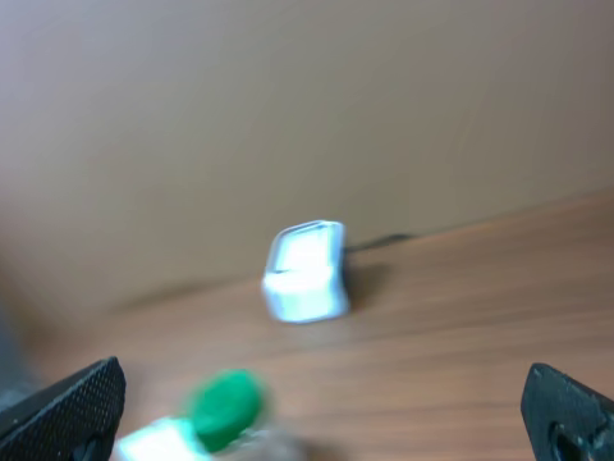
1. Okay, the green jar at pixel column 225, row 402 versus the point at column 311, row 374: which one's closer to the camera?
green jar at pixel column 225, row 402
